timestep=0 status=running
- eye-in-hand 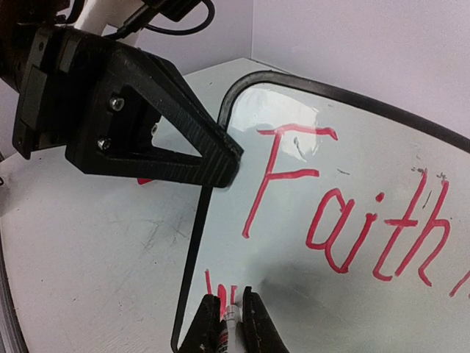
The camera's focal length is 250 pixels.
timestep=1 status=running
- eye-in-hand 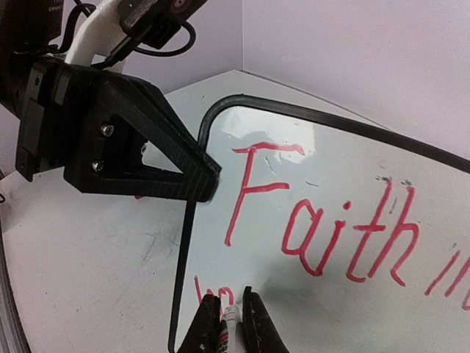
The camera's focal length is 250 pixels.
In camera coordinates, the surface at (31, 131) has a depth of ten centimetres.
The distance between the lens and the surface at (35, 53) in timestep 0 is eight centimetres.
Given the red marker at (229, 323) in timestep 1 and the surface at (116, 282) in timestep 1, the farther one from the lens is the surface at (116, 282) in timestep 1.
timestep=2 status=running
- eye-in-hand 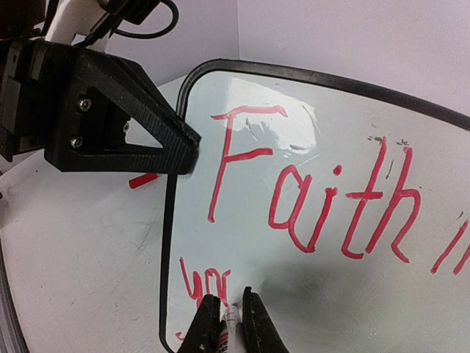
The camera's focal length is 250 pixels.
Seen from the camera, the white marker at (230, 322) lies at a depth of eight centimetres.
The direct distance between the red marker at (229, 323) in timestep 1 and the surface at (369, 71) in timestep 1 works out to fifty-seven centimetres.
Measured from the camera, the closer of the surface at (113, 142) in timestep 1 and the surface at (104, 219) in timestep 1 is the surface at (113, 142) in timestep 1.
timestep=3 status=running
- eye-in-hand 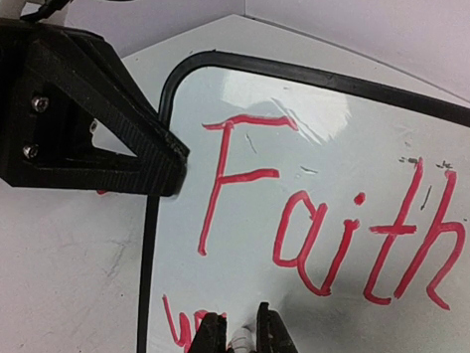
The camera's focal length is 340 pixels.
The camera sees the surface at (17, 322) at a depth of twenty-four centimetres.
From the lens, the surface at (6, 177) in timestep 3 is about thirteen centimetres away.
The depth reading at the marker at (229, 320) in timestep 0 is eight centimetres.
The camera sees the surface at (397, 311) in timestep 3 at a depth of eleven centimetres.
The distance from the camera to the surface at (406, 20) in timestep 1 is thirty-five centimetres.
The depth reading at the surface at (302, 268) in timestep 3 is twelve centimetres.
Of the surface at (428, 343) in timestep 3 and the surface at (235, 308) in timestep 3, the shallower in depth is the surface at (428, 343) in timestep 3.
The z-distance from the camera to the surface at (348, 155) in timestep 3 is ten centimetres.
